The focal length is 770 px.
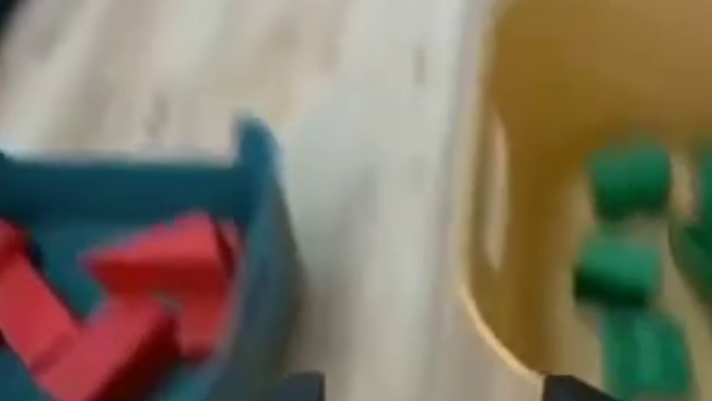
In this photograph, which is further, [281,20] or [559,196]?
[281,20]

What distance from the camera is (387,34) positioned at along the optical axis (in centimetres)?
45.8

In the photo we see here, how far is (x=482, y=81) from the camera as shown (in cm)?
26.0

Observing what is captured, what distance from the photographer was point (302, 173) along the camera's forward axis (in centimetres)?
41.0

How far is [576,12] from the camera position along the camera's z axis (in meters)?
0.306

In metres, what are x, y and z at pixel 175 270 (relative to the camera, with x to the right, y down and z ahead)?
(-0.076, 0.030, 0.324)

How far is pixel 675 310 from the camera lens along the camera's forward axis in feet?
1.027

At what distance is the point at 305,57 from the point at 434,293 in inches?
7.15

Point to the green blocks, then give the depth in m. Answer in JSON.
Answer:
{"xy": [696, 270], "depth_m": 0.307}

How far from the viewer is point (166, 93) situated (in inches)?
18.56

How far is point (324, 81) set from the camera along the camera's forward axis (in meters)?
0.446

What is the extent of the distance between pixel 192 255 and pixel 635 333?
18.2 centimetres

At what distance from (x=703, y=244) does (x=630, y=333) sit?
4.7cm

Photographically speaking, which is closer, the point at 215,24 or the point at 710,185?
the point at 710,185

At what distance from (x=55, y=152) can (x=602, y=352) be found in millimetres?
335

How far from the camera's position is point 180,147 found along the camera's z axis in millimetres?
442

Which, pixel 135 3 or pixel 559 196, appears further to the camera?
pixel 135 3

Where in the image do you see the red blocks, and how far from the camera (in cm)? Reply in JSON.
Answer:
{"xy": [109, 355], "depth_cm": 33.0}

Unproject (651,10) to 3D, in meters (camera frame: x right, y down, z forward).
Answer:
(0.117, -0.074, 0.307)
